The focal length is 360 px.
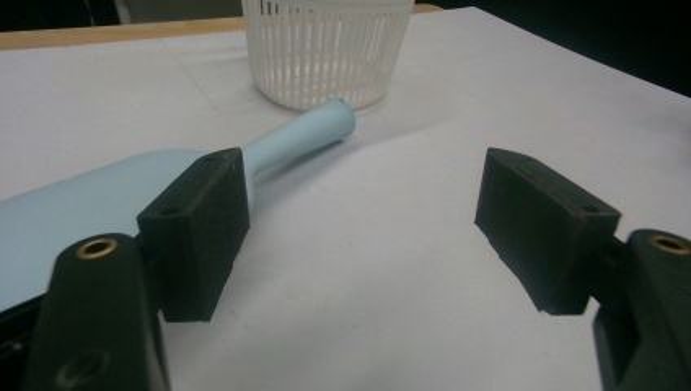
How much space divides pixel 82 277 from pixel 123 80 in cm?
29.0

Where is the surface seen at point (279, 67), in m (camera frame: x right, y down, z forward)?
(-0.051, -0.099, 0.272)

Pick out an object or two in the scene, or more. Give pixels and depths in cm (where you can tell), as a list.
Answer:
- basket [326, 49]: 25.6 cm
- hairbrush [100, 199]

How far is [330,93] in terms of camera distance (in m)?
0.283

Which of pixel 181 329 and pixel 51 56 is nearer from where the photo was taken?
pixel 181 329

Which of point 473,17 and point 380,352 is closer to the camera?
point 380,352

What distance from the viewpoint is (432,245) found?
8.31 inches

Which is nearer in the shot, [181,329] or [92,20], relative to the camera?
[181,329]

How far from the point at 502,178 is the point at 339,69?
0.202 m

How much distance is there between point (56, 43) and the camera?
1.112 ft

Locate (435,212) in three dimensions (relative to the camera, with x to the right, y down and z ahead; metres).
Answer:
(0.059, 0.011, 0.232)

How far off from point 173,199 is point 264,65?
0.226 meters

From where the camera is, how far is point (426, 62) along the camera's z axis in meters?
0.415

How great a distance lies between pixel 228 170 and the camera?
0.094m

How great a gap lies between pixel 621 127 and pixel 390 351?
370 millimetres

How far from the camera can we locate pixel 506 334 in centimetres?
17.5

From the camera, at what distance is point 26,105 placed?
24.9 centimetres

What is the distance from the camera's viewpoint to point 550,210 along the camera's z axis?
3.14 inches
